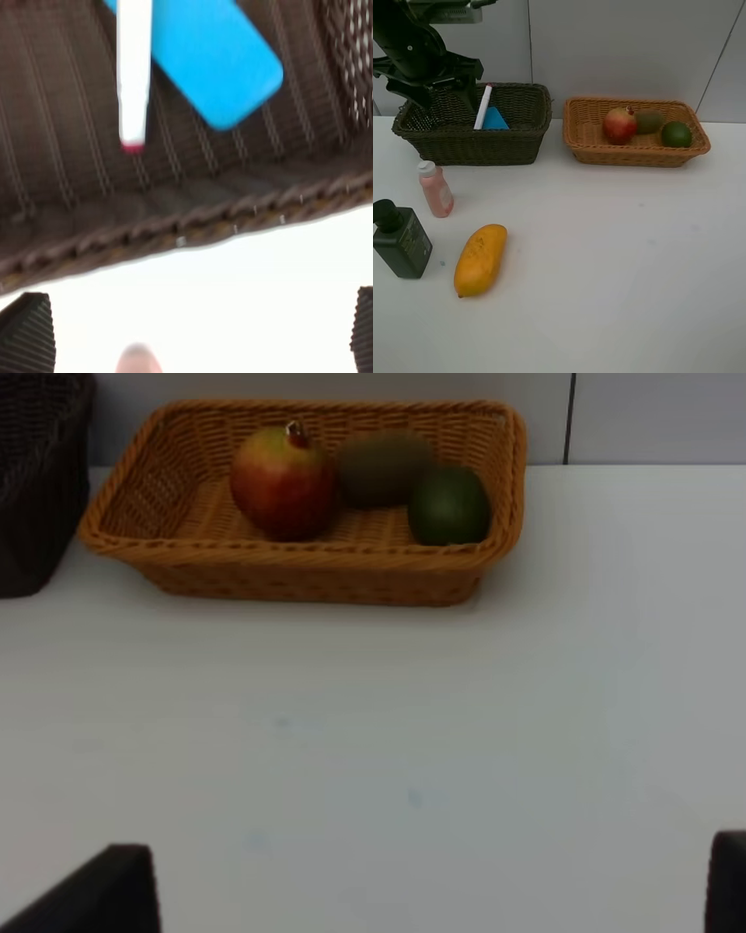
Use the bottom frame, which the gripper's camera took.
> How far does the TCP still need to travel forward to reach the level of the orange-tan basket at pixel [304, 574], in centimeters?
42.0 centimeters along the approach axis.
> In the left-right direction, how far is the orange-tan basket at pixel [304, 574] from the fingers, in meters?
Should be 0.071 meters to the left.
